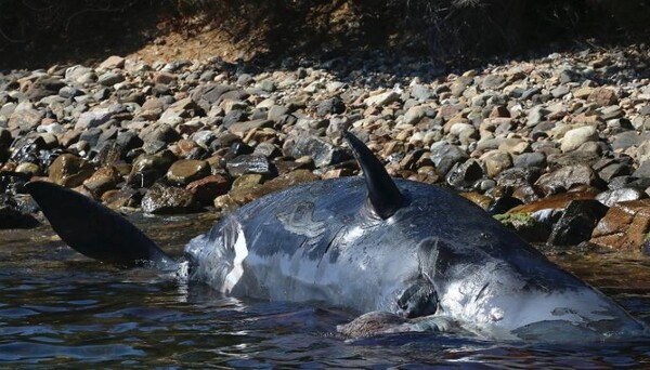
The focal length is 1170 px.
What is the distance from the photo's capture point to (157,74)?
59.6 feet

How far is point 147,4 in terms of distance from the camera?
21516mm

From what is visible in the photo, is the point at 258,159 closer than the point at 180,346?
No

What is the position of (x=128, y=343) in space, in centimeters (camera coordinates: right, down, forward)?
(-90, 72, 532)

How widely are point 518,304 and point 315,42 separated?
46.0 feet

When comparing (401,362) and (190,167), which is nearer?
(401,362)

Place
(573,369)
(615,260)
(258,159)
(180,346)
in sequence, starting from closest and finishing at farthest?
(573,369), (180,346), (615,260), (258,159)

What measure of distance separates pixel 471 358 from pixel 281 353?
0.86 m

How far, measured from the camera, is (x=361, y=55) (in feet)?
57.5

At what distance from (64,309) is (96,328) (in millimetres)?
670

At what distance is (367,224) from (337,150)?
763 centimetres

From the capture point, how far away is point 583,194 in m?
10.4

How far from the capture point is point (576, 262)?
827cm

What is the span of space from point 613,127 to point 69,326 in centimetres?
820

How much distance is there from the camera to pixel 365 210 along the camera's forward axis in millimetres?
5582

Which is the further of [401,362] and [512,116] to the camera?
[512,116]

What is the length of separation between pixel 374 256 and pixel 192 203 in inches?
275

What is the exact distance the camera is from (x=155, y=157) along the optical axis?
13.9 meters

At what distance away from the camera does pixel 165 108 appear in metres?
16.7

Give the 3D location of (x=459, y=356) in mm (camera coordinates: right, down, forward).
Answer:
(541, 689, 4680)

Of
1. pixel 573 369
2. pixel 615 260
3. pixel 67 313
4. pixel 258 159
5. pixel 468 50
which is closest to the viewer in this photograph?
pixel 573 369

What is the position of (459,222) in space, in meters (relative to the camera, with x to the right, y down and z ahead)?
(0.63, 0.17, 5.43)

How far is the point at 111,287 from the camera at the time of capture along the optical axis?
704 centimetres
